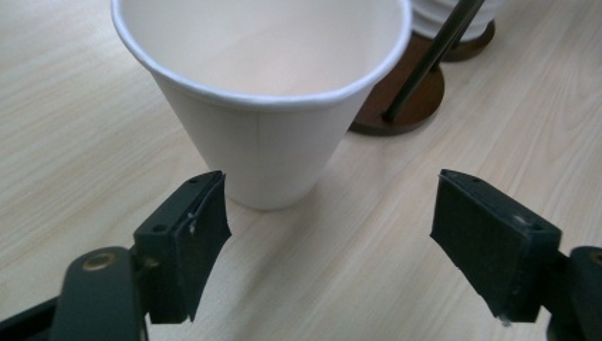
does the cup at [274, 128] exceed 0.1 metres in distance from the camera
Yes or no? no
please estimate depth for pixel [22, 33]
[metres] 0.213 metres
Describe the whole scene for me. A plain white cup stands on a light surface with a wood-grain look, seen from above with its open top in view. Behind it are dark brown round bases with a dark rod, and part of a ridged white object is visible at the top edge. Two black gripper fingers reach in from the lower left and lower right, spread apart.
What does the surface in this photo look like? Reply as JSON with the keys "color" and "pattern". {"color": "light beige", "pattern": "wood grain"}
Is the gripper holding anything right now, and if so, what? No, it's holding nothing.
Based on this photo, what's the distance between pixel [22, 33] and the cup at [274, 128] (metres)? 0.241 metres
Give me the depth of pixel [411, 249]. [metres] 0.174 metres
